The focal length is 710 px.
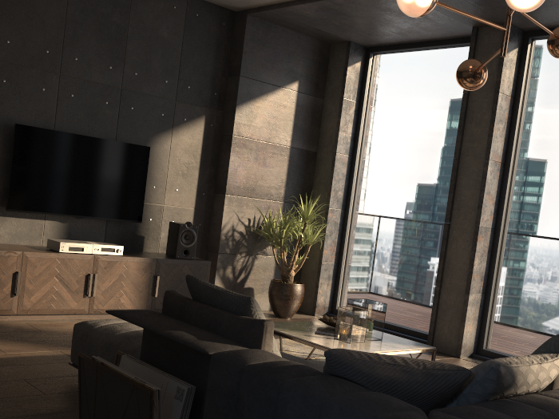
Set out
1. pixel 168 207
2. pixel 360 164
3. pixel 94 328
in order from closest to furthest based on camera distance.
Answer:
pixel 94 328
pixel 168 207
pixel 360 164

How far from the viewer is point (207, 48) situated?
23.4 feet

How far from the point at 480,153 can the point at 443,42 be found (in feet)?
4.48

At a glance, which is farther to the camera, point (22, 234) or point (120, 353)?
point (22, 234)

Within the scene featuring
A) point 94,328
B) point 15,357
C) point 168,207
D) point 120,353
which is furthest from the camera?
point 168,207

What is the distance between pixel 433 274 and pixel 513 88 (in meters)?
1.92

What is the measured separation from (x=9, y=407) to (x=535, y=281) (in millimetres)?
4472

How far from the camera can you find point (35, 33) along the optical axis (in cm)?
601

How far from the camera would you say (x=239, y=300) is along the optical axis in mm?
3051

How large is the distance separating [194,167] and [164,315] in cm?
393

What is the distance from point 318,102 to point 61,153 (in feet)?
9.79

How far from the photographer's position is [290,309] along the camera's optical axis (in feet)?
23.7

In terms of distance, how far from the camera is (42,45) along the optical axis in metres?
6.06

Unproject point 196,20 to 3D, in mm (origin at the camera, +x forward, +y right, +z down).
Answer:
(7025, -802, -1836)

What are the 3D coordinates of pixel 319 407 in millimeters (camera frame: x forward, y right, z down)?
(2245, 128, 641)

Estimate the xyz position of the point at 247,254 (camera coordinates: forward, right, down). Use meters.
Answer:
(7.45, -0.33, 0.48)

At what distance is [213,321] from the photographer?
10.1ft

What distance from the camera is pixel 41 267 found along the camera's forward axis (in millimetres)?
5657

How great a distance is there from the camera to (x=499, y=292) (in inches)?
251

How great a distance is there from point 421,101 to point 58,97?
3.52 meters

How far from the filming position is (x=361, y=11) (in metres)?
6.54

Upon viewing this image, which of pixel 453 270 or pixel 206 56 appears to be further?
pixel 206 56

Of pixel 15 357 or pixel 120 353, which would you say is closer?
pixel 120 353
